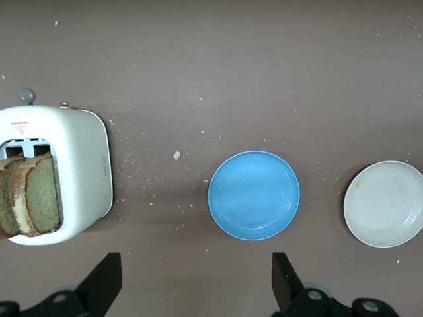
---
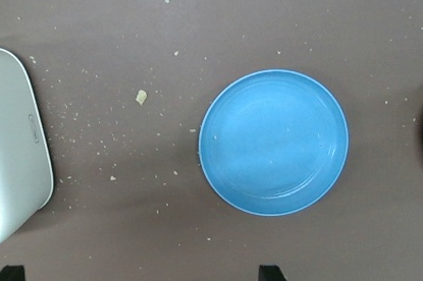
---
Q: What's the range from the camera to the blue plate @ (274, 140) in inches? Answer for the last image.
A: 21.2 inches
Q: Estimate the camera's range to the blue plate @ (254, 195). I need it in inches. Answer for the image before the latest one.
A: 22.3 inches
